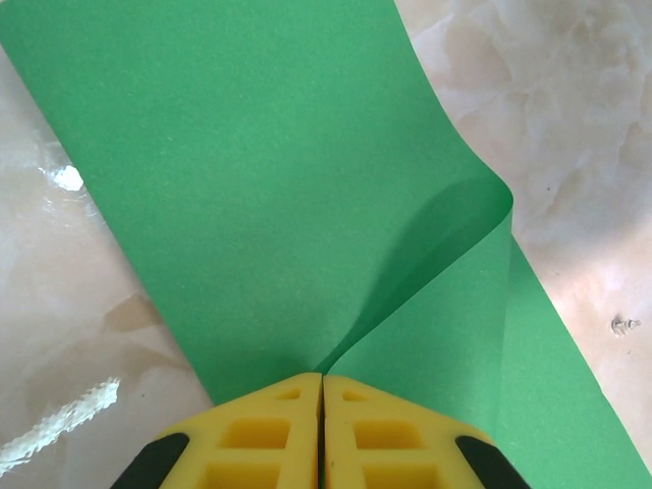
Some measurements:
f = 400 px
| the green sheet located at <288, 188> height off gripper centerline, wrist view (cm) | 4 up |
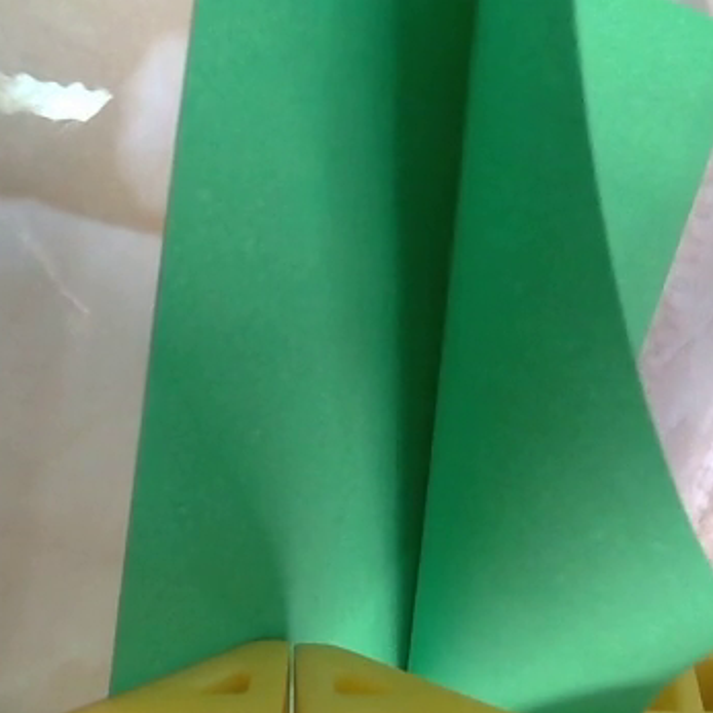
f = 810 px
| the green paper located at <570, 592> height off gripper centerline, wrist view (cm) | 1 up |
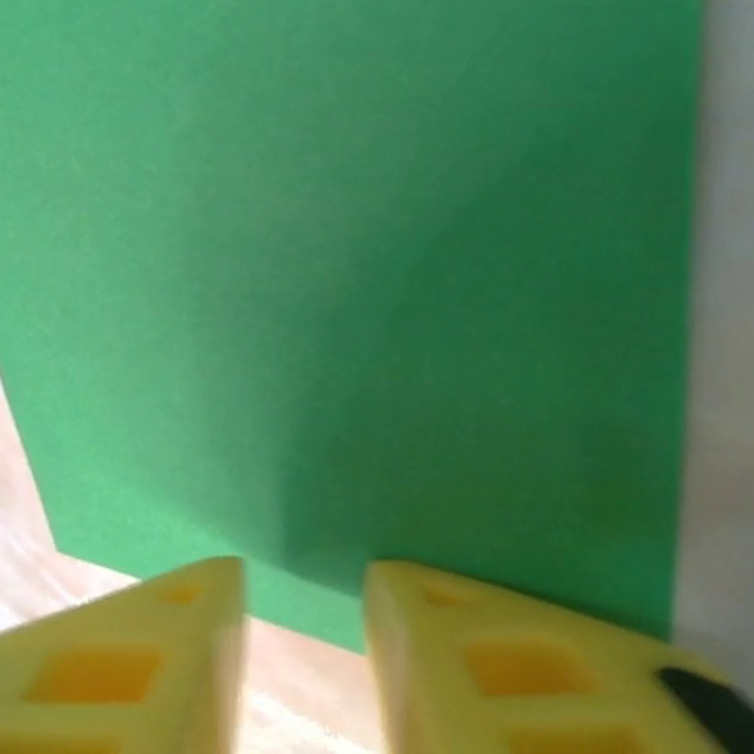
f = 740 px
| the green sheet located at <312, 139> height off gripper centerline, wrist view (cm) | 6 up |
